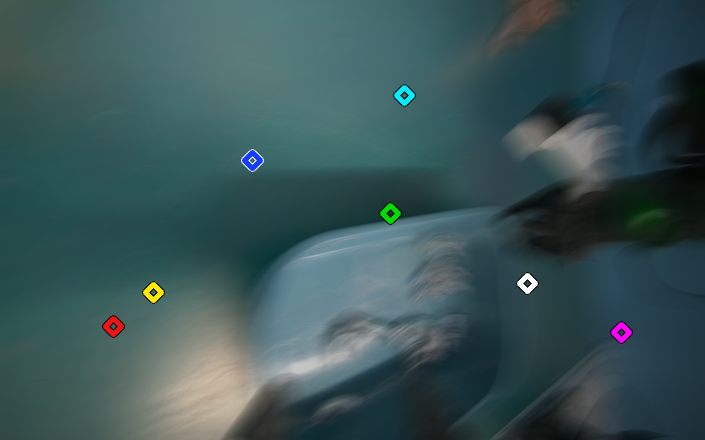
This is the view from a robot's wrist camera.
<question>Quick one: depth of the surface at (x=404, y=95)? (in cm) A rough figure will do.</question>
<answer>25 cm</answer>
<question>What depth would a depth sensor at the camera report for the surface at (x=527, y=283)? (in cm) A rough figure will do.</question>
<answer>38 cm</answer>
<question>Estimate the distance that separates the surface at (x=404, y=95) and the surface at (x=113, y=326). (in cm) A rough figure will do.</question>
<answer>28 cm</answer>
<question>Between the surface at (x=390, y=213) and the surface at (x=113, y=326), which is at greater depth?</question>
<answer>the surface at (x=390, y=213)</answer>
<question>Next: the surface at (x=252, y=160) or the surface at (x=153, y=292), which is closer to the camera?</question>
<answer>the surface at (x=153, y=292)</answer>
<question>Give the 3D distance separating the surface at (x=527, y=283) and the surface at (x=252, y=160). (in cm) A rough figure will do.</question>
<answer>42 cm</answer>
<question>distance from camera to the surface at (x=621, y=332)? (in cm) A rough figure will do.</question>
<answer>51 cm</answer>
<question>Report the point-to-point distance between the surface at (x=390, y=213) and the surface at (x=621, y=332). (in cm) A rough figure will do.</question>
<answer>63 cm</answer>
